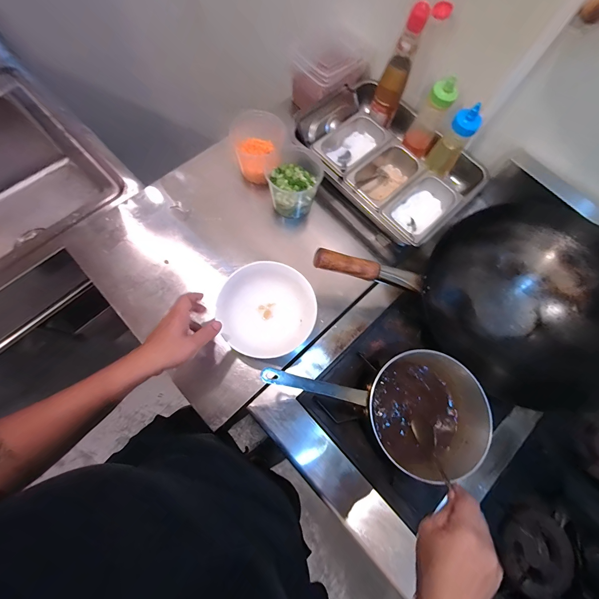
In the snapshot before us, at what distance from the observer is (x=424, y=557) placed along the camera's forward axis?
31.6cm

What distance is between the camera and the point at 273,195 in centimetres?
59.4

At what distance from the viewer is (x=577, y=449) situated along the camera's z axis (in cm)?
56.0

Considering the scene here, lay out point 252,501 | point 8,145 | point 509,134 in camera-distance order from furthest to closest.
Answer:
point 8,145 > point 509,134 > point 252,501

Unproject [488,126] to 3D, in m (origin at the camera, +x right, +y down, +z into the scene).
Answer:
(0.393, -0.360, 0.593)

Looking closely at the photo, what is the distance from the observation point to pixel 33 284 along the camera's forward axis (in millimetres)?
622

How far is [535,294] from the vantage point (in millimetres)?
584

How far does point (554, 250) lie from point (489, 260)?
4.35 inches

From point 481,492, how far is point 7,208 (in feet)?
4.761

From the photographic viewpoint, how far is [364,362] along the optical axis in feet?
1.841

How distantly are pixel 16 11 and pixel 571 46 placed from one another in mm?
1176

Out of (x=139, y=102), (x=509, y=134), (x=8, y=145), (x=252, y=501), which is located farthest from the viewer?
(x=139, y=102)

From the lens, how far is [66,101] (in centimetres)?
89.5

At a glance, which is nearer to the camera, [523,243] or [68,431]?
[68,431]

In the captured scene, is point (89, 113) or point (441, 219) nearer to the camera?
point (441, 219)

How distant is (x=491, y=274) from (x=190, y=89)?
4.019ft

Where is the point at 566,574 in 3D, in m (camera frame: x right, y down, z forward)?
(0.462, 0.476, 0.492)

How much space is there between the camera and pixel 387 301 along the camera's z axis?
598 millimetres

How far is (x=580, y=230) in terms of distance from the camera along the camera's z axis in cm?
54.6

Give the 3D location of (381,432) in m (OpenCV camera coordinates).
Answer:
(0.143, 0.231, 0.494)

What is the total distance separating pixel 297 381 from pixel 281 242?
1.218 feet

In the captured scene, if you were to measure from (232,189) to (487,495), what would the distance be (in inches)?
31.55

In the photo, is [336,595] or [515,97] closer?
[515,97]
